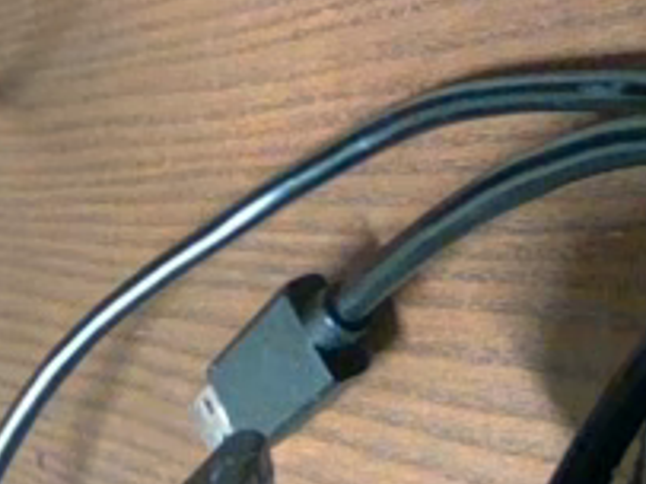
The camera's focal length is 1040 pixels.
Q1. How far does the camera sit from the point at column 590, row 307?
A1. I'd estimate 11.3 cm.

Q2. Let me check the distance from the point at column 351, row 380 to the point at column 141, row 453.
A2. roughly 6.5 cm

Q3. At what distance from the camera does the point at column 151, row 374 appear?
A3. About 18.5 cm.

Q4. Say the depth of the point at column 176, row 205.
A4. Its depth is about 18.0 cm.

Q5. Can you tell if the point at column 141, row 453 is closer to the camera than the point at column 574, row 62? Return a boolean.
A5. false

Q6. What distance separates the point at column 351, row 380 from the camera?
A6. The depth is 13.5 cm.

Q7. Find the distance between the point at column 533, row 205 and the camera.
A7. 12.0 cm or so.

